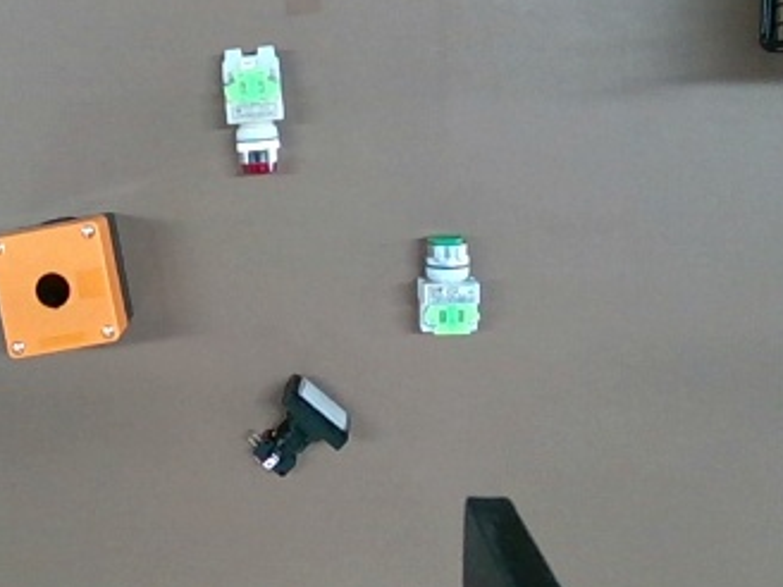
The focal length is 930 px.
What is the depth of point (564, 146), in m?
0.628
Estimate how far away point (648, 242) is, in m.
0.631
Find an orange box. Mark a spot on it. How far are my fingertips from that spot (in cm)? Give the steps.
Where the fingertips would meet: at (197, 522), depth: about 16.4 cm
Orange box: at (60, 275), depth: about 58.1 cm
Ahead = object depth - fingertip depth = 58.1 - 16.4 = 41.7 cm
Right of the fingertips: about -11.2 cm
Down from the fingertips: about 0.2 cm
Distance = sqrt(ahead^2 + right^2 + down^2) = sqrt(41.7^2 + (-11.2)^2 + 0.2^2) = 43.2 cm
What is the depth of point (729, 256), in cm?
63.0
